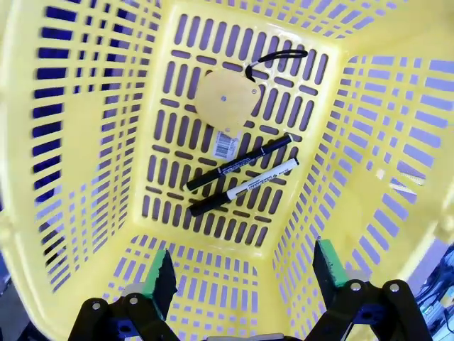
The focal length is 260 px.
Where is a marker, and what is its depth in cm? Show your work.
Pixel: (213, 202)
Edge pixels: (190, 212), (298, 163)
Size in the image = √((298 − 190)² + (212 − 163)²) = 119 px
Actual size ≈ 13.6 cm
Depth = focal length × actual size ÷ size in the image = 260 × 13.6 ÷ 119 = 29.7 cm
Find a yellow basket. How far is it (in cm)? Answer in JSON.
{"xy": [104, 138], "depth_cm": 20.4}
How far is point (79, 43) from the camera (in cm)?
13.1
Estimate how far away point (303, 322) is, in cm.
20.5
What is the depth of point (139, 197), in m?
0.310
